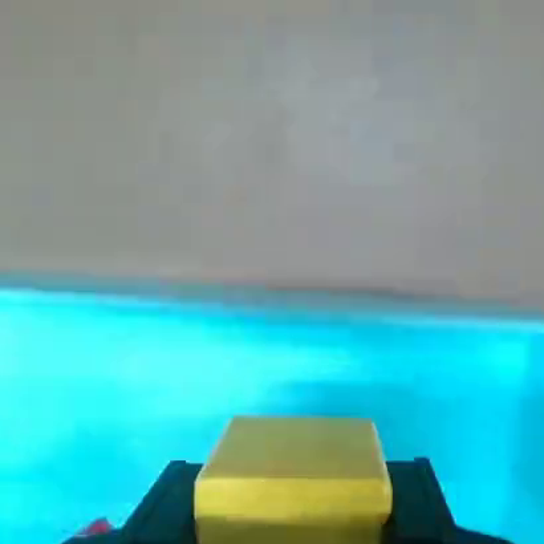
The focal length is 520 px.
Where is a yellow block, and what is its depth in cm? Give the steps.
Position in the image: (292, 496)
Edge pixels: (197, 524), (381, 524)
Size in pixels = 381 − 197 = 184 px
Real size ≈ 4.2 cm
Depth = focal length × real size ÷ size in pixels = 520 × 4.2 ÷ 184 = 11.9 cm
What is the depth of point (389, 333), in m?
0.270
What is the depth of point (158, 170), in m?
0.255
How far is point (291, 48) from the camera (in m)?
0.246
